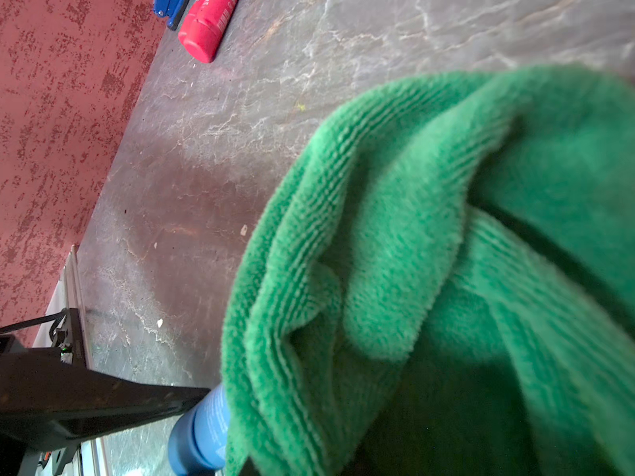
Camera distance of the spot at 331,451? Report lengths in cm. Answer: 6.3 centimetres
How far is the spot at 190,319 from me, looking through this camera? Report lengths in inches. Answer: 7.6 inches
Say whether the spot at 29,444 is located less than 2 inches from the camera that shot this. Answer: no
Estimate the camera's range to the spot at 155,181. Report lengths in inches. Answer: 12.3 inches
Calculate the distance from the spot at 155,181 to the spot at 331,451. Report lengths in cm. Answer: 33.6 centimetres
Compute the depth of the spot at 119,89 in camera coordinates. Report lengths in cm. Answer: 50.8 centimetres
